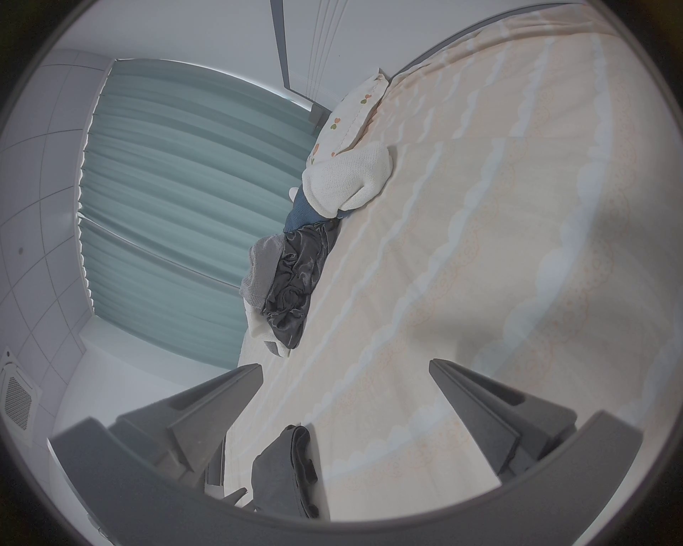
measured depth of point (320,225) (inches)	14.0
point (414,183) depth value (inches)	7.6
point (338,177) depth value (inches)	10.0
point (382,292) depth value (inches)	7.1
point (345,196)-point (457,311) closer to camera	point (457,311)
point (335,113) depth (inches)	20.2
point (320,225) → point (335,113) length (inches)	19.0
